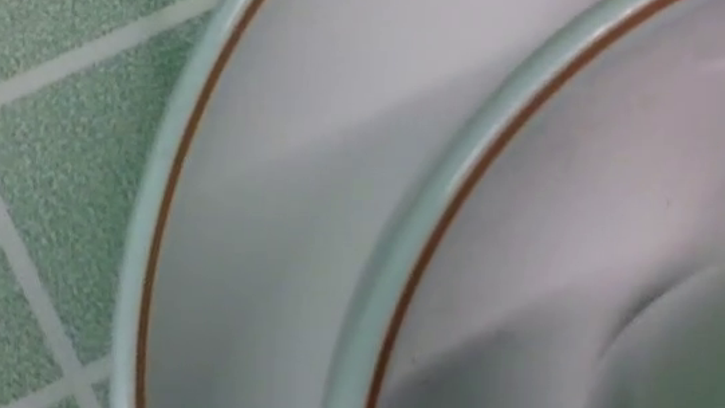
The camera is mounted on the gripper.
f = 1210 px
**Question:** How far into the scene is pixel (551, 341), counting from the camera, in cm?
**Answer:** roughly 16.5 cm

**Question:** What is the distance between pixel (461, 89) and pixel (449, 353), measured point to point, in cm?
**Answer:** roughly 3.4 cm

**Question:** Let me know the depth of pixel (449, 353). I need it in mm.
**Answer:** roughly 159 mm

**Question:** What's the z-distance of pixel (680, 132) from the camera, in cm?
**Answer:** roughly 16.8 cm

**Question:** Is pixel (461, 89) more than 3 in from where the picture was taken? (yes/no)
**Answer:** yes

